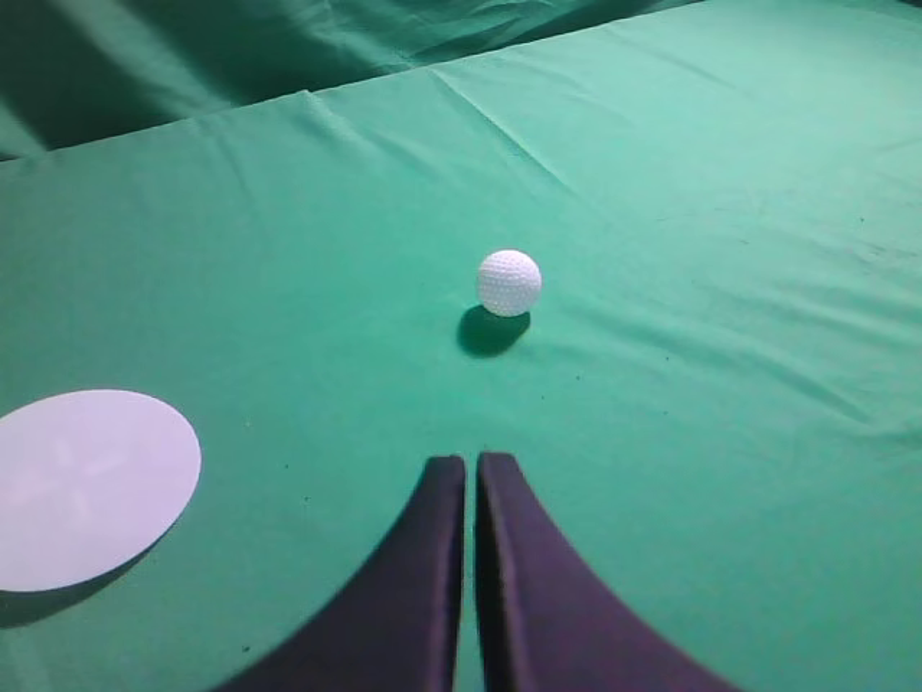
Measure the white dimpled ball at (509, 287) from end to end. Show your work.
Real size ≈ 3.9 cm
Edges: (509, 250), (509, 316)
Size in the image = 316 − 250 = 66 px
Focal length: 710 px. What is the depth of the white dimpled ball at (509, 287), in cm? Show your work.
Distance = focal length × real size ÷ size in the image = 710 × 3.9 ÷ 66 = 42.0 cm
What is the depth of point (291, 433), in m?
0.38
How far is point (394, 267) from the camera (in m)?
0.48
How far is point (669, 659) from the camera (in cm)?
6.6
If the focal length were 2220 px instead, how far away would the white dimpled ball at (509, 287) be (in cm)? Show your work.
Distance = focal length × real size ÷ size in the image = 2220 × 3.9 ÷ 66 = 131.2 cm
